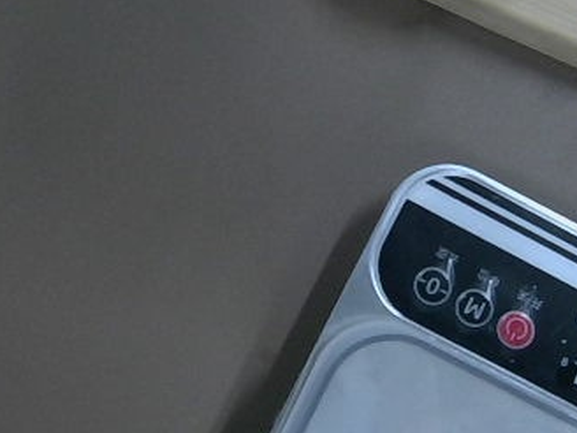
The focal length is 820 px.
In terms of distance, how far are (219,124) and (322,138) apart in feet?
0.113

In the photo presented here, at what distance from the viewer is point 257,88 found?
0.903ft

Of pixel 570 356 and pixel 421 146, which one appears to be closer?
pixel 570 356

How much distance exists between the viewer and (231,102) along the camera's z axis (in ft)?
0.900

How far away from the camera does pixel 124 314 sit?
265 mm

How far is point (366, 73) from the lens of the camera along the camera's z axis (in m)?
0.277

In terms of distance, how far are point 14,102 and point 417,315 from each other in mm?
146

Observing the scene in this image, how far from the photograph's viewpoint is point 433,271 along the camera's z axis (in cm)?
24.8

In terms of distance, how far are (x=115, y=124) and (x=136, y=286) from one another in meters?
0.053

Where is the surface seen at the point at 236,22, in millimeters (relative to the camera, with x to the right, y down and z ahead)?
(-17, -65, 278)

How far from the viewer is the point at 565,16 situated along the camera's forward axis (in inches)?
10.42

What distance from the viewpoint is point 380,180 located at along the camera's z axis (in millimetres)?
273

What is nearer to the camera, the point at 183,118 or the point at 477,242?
the point at 477,242

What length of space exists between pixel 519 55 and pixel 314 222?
9.2 centimetres

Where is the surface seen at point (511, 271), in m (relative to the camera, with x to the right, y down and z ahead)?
(0.069, 0.017, 0.249)

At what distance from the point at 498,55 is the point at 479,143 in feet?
0.104

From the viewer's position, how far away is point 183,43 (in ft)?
0.907

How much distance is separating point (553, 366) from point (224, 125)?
130 millimetres

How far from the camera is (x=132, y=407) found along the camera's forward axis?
0.262 meters

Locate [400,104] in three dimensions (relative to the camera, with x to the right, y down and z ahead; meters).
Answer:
(0.038, -0.038, 0.276)

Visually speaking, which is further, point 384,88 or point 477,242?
point 384,88
